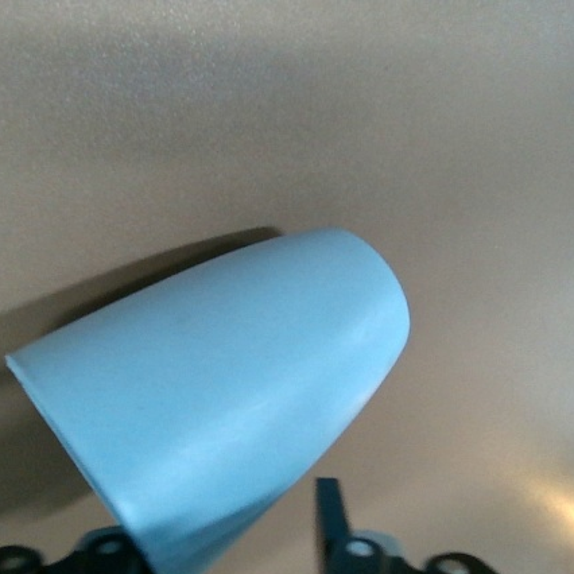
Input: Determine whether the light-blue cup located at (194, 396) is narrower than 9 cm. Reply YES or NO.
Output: YES
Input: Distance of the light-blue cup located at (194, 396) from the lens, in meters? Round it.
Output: around 0.12 m
